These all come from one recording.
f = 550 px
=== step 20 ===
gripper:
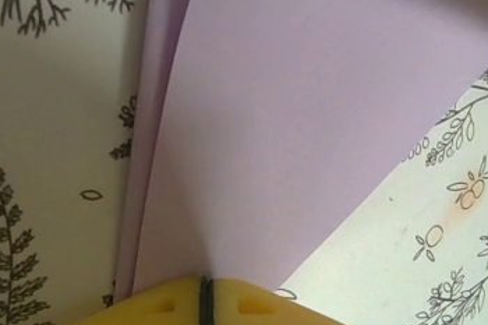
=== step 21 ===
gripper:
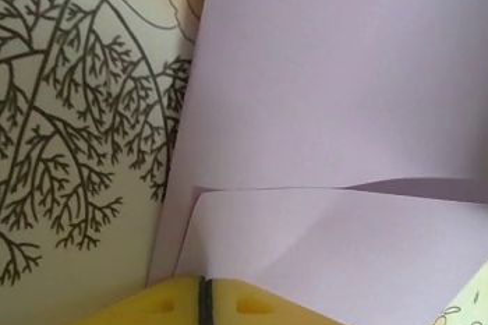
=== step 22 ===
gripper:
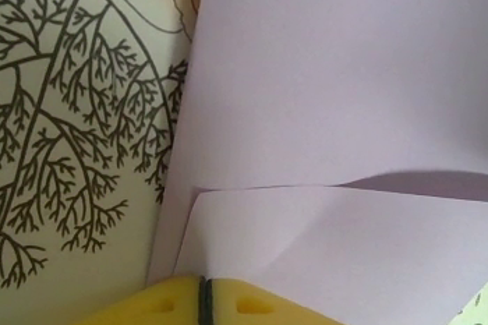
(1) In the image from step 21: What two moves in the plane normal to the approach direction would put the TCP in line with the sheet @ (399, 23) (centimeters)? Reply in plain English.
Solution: Depth aside, aligning with the sheet @ (399, 23) needs a move of 3.8 centimetres right and 4.1 centimetres up.
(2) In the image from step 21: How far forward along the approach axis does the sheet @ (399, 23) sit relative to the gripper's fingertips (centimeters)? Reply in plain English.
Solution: The forward distance from the fingertips along the gripper's axis to the sheet @ (399, 23) is 3.2 centimetres.
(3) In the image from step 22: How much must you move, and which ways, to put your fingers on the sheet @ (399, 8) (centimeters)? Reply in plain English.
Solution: To bring the fingertips to the sheet @ (399, 8), the gripper must move 3.7 centimetres right, 4.4 centimetres up and 3.0 centimetres forward.
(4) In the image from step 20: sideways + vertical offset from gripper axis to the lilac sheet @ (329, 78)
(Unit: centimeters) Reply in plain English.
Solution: In its own frame, the gripper should go toward the lilac sheet @ (329, 78) by 2.2 centimetres right and 3.4 centimetres up.
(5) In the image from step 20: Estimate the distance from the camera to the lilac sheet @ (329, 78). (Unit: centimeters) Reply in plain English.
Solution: The lilac sheet @ (329, 78) is at a depth of 9.7 centimetres.
